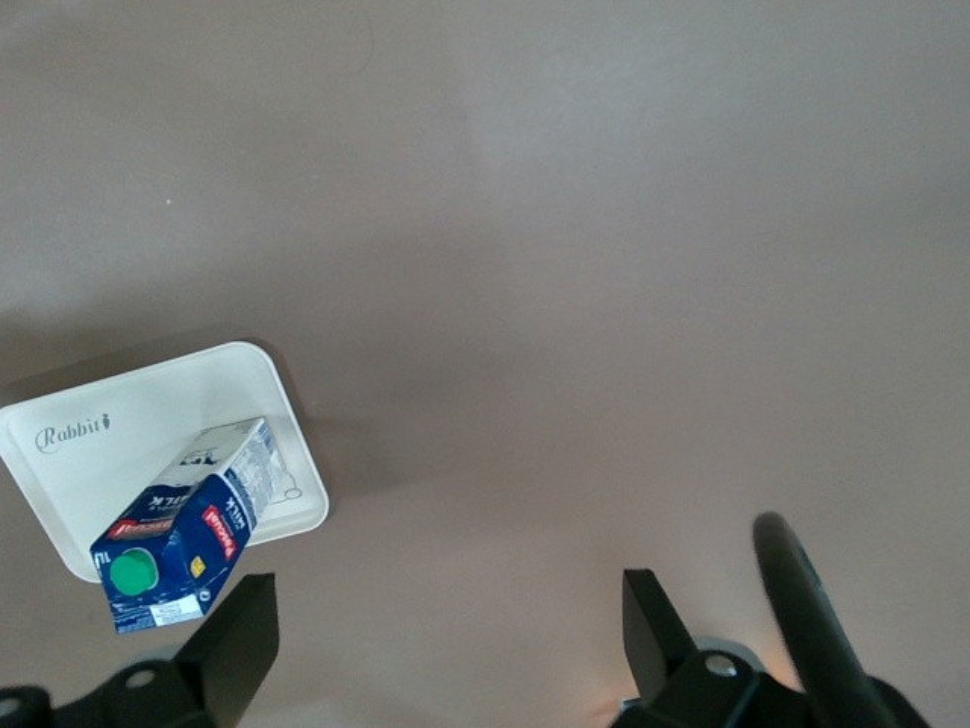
please estimate depth for the carton
Report lengths in meters. Answer in a sentence.
The depth is 0.418 meters.

Check the length of the carton. Report lengths in meters. Tell me briefly.
Best guess, 0.200 meters.

What's the range from the camera to the green cap? Report lengths in meters. Tell me briefly.
0.416 meters.

